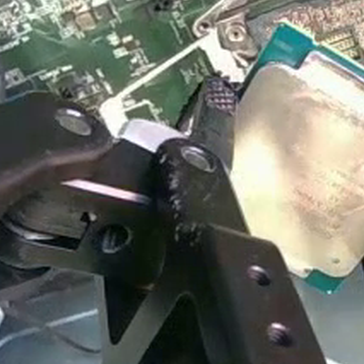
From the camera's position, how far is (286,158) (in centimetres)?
14.0

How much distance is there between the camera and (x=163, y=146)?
0.12 meters

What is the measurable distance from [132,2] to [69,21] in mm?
28

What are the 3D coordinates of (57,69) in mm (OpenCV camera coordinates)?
(-53, -49, 305)

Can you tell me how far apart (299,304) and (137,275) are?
0.03 m

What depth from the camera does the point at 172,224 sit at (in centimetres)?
9.9

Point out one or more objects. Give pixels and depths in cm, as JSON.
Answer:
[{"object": "cpu", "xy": [332, 165], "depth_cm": 13.9}]

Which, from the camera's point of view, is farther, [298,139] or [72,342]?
[72,342]

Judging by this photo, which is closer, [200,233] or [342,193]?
[200,233]

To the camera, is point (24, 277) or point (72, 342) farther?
point (72, 342)

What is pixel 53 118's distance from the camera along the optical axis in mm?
106

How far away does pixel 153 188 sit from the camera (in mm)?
112

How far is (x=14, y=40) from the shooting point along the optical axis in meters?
0.30

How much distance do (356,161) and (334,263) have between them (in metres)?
0.03

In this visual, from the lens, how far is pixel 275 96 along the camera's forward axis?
0.13 m

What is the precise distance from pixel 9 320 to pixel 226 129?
0.964 feet

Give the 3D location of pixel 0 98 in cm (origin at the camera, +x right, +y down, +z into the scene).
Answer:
(-7.4, -3.4, 29.3)

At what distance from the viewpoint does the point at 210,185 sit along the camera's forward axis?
108mm
